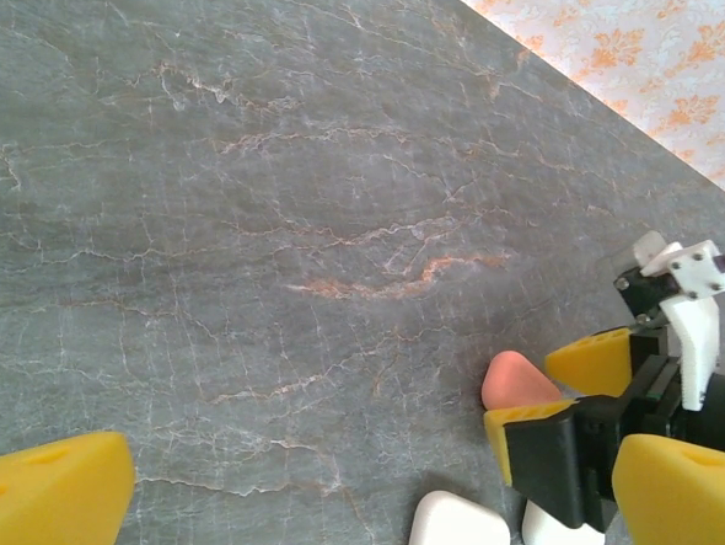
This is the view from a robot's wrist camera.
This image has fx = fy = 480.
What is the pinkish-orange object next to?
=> It is next to the yellow-tipped fingers of the black gripper on the right.
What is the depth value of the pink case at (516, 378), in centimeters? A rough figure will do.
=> 30 centimeters.
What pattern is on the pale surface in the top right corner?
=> orange floral pattern
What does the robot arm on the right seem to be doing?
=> It seems to be gripping or reaching for a small rounded pinkish-orange object.
